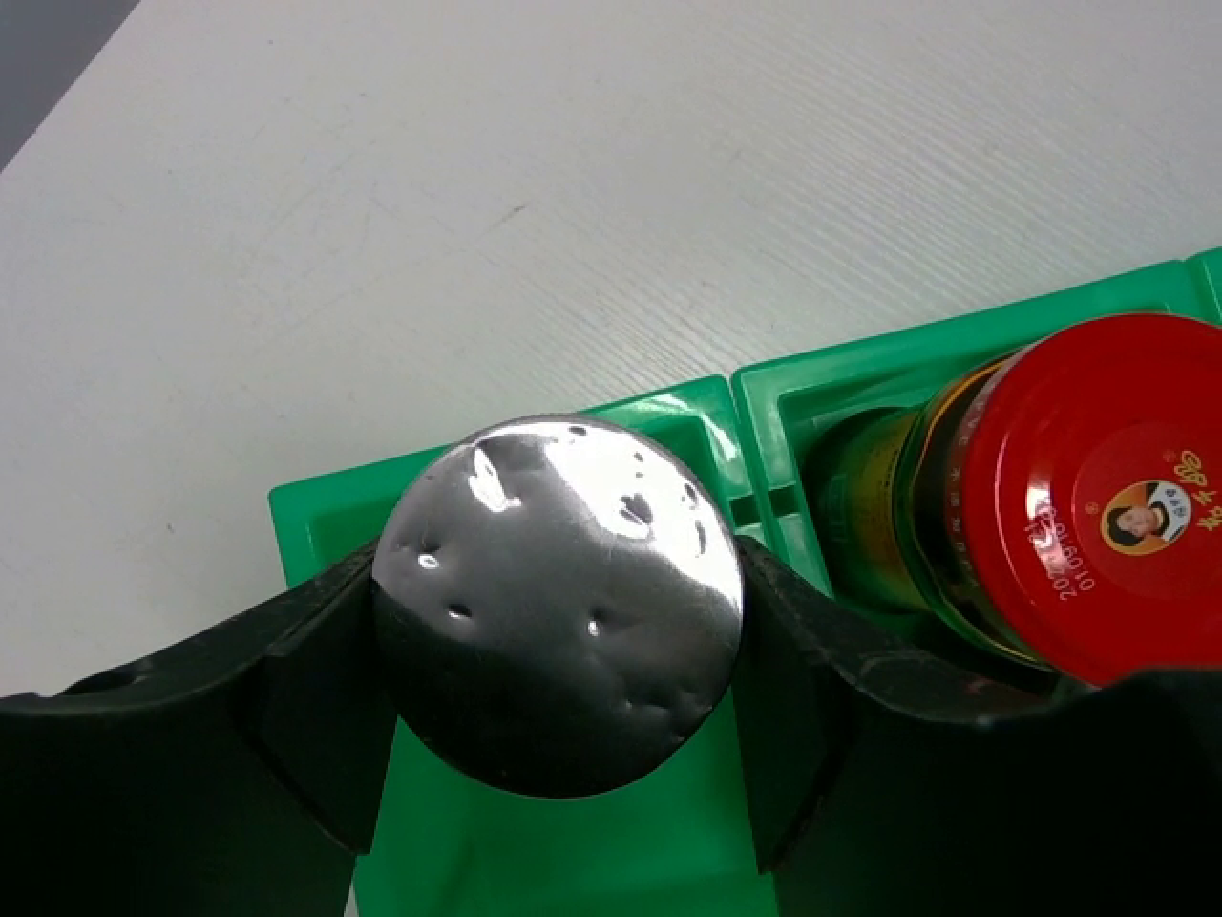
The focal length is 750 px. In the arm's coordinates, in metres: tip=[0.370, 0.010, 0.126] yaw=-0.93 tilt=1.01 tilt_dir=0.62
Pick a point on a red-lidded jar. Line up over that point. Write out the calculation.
Red-lidded jar: at (1089, 497)
Going straight down, the gripper lands at: (569, 550)
Offset right in the picture ≈ 0.087 m
Offset up in the picture ≈ 0.008 m
Picture right, in the arm's axes = (cos(yaw), sin(yaw)) = (cos(-0.93), sin(-0.93)) = (0.598, -0.802)
Picture up, in the arm's axes = (-sin(yaw), cos(yaw)) = (0.802, 0.598)
Move = offset right · picture right + offset up · picture up = 0.087 · (0.598, -0.802) + 0.008 · (0.802, 0.598) = (0.058, -0.065) m
Target = tip + move = (0.370, 0.010) + (0.058, -0.065) = (0.428, -0.055) m
Distance to move = √(0.058² + (-0.065)²) = 0.087 m
Already lined up (within 0.02 m)? 0.087 ≥ 0.02, so no
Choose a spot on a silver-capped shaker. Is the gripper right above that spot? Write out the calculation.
Silver-capped shaker: at (556, 600)
Going straight down, the gripper lands at: (569, 550)
Offset right in the picture ≈ -0.002 m
Offset up in the picture ≈ -0.007 m
Picture right, in the arm's axes = (cos(yaw), sin(yaw)) = (cos(-0.93), sin(-0.93)) = (0.598, -0.802)
Picture up, in the arm's axes = (-sin(yaw), cos(yaw)) = (0.802, 0.598)
Move = offset right · picture right + offset up · picture up = -0.002 · (0.598, -0.802) + (-0.007) · (0.802, 0.598) = (-0.007, -0.003) m
Target = tip + move = (0.370, 0.010) + (-0.007, -0.003) = (0.363, 0.007) m
Distance to move = √((-0.007)² + (-0.003)²) = 0.008 m
Lined up (within 0.02 m)? 0.008 < 0.02, so yes
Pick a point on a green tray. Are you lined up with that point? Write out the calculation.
Green tray: at (325, 516)
Going straight down, the gripper lands at: (569, 550)
Offset right in the picture ≈ -0.062 m
Offset up in the picture ≈ 0.009 m
Picture right, in the arm's axes = (cos(yaw), sin(yaw)) = (cos(-0.93), sin(-0.93)) = (0.598, -0.802)
Picture up, in the arm's axes = (-sin(yaw), cos(yaw)) = (0.802, 0.598)
Move = offset right · picture right + offset up · picture up = -0.062 · (0.598, -0.802) + 0.009 · (0.802, 0.598) = (-0.030, 0.055) m
Target = tip + move = (0.370, 0.010) + (-0.030, 0.055) = (0.340, 0.065) m
Distance to move = √((-0.030)² + 0.055²) = 0.063 m
Lined up (within 0.02 m)? 0.063 ≥ 0.02, so no
